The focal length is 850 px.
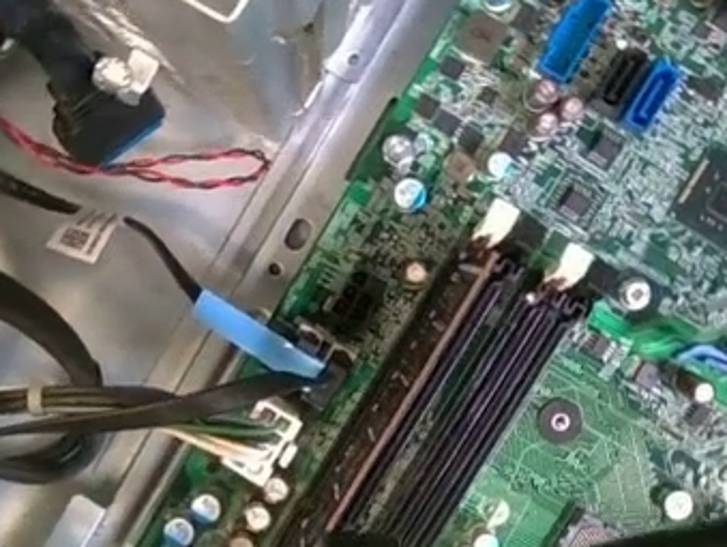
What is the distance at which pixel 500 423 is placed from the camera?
222 millimetres

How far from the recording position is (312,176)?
0.755 ft

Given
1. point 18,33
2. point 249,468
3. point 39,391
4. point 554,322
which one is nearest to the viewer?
point 18,33

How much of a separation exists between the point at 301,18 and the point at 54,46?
55 millimetres

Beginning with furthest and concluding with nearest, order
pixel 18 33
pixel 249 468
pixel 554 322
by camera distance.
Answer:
pixel 554 322, pixel 249 468, pixel 18 33

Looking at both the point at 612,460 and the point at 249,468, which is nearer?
the point at 249,468

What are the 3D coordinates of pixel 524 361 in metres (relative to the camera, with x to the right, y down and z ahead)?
(0.041, 0.023, 0.222)

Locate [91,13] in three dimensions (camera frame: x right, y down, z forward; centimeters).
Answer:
(-4.6, -4.4, 14.2)

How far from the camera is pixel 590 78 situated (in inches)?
8.77

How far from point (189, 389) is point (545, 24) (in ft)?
0.44

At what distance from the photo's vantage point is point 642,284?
0.23 meters

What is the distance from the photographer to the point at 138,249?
229 millimetres

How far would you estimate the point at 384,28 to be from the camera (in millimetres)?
229

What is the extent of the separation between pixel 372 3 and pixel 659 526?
0.525ft

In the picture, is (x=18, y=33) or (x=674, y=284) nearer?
(x=18, y=33)

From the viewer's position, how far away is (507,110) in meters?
0.22

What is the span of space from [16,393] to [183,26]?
3.60 inches

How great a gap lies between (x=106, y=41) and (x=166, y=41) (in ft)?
0.11

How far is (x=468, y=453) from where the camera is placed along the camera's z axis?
222 millimetres

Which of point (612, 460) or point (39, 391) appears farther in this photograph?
point (612, 460)

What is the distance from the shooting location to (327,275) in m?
0.22

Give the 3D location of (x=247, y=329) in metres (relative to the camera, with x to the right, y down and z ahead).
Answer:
(-0.028, 0.014, 0.206)

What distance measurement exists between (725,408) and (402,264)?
0.315 feet
